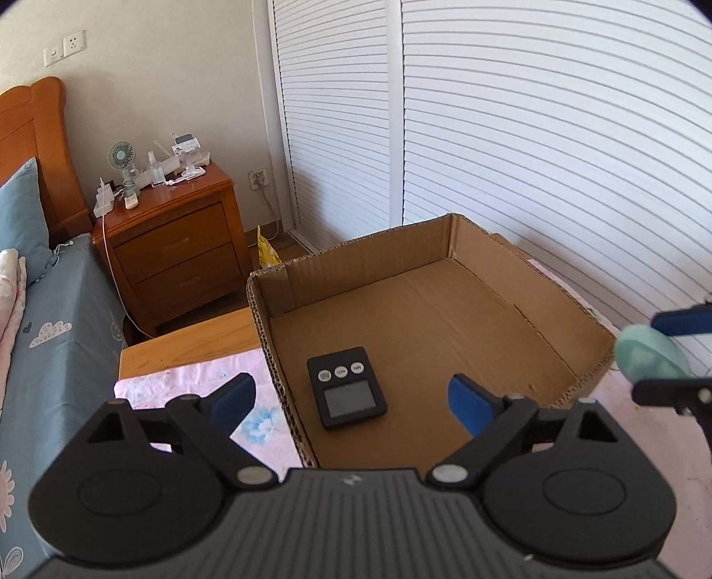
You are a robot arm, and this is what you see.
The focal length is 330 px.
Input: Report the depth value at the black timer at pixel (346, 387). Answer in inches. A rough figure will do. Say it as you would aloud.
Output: Ten inches
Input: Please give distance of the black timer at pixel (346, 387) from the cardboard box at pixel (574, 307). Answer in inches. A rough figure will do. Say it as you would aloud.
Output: Eight inches
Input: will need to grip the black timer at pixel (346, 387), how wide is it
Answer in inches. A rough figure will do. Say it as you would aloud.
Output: Two inches
